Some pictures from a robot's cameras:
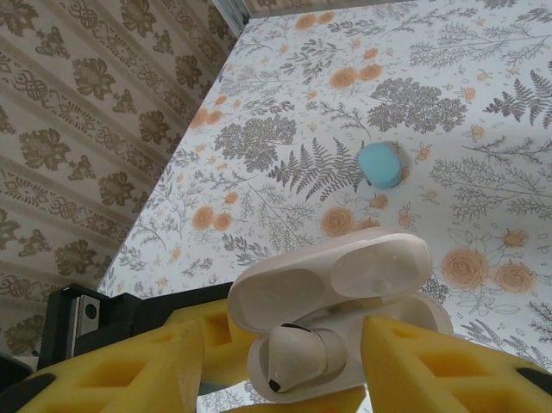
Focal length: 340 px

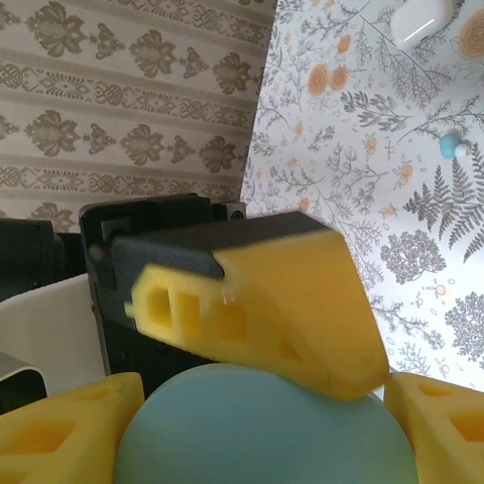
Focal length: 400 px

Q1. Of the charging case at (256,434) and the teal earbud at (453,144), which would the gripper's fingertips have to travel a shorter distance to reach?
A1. The charging case.

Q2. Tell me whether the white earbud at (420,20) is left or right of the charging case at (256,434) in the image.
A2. Right.

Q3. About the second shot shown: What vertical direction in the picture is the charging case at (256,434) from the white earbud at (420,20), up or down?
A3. Down.

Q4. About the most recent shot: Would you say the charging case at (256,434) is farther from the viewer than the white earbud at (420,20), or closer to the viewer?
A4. Closer.

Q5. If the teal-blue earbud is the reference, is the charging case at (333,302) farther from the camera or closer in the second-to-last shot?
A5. Closer.

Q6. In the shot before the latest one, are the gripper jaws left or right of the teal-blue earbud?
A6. Left.

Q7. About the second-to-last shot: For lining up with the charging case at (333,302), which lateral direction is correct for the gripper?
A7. Right.

